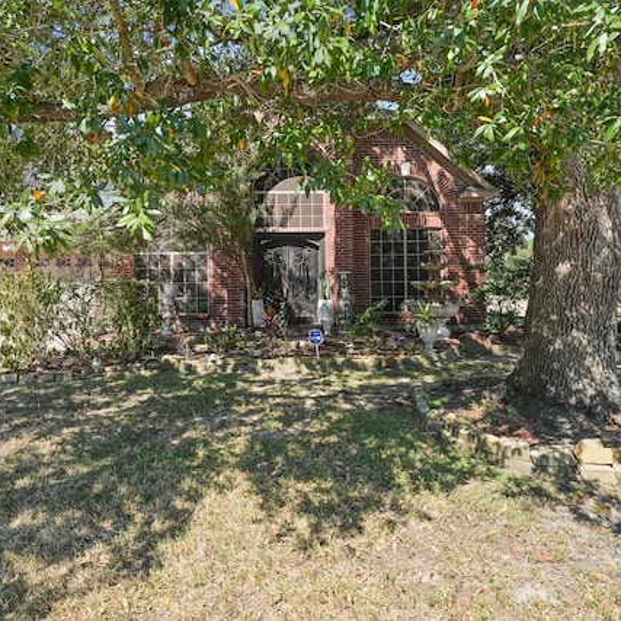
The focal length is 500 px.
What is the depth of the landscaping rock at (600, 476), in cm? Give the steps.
Endpoints: (578, 473), (616, 475)
Physical size ≈ 30.2 cm
Size in pixels = √((616 − 578)² + (475 − 473)²) = 38 px
Depth = focal length × physical size ÷ size in pixels = 500 × 30.2 ÷ 38 = 397.4 cm
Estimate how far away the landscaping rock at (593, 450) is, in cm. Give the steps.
Endpoints: (574, 451), (612, 452)
Physical size ≈ 30.7 cm
Size in pixels = √((612 − 574)² + (452 − 451)²) = 38 px
Depth = focal length × physical size ÷ size in pixels = 500 × 30.7 ÷ 38 = 403.9 cm
